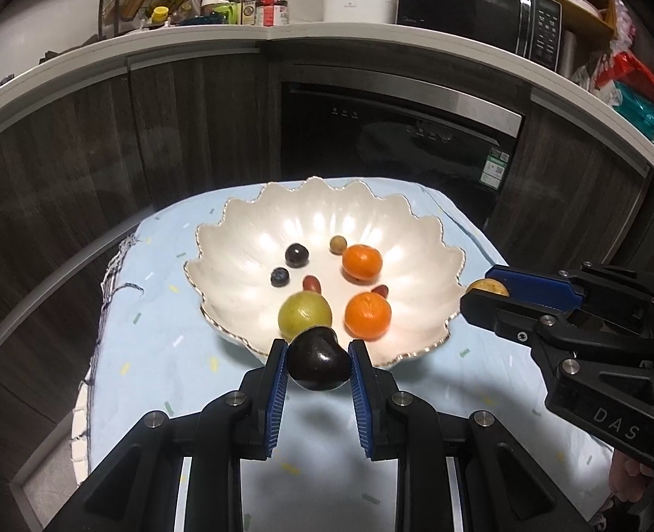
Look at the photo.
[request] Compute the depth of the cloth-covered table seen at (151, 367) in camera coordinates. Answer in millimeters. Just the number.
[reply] 211
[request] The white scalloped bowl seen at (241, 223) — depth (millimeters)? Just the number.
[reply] 319
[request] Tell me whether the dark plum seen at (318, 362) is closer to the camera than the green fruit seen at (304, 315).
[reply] yep
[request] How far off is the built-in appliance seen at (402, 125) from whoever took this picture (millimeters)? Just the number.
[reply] 526
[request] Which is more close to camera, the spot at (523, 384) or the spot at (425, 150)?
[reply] spot at (523, 384)
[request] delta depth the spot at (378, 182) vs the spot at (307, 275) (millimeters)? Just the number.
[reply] 221
